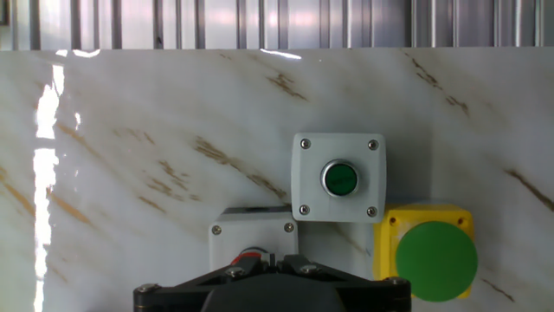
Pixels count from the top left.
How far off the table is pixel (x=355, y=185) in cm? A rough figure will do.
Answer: 8cm
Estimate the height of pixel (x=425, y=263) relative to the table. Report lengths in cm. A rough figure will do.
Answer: 8cm
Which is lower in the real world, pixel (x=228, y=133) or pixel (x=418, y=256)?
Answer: Pixel (x=228, y=133)
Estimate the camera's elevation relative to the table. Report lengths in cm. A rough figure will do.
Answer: 37cm
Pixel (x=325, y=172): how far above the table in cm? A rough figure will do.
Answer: 8cm
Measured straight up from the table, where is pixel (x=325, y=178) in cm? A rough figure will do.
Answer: 8cm
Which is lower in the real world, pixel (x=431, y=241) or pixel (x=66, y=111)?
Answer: Pixel (x=66, y=111)
